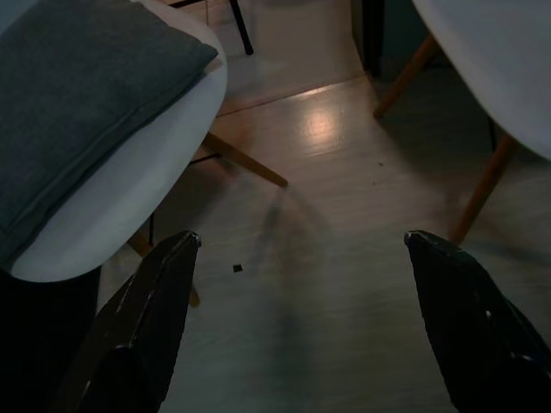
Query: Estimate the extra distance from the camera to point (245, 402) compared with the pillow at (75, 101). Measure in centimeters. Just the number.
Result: 37.5
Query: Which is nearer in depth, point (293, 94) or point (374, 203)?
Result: point (374, 203)
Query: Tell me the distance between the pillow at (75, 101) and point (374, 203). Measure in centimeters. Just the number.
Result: 64.5
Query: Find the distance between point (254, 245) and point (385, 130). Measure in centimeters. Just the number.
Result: 43.7
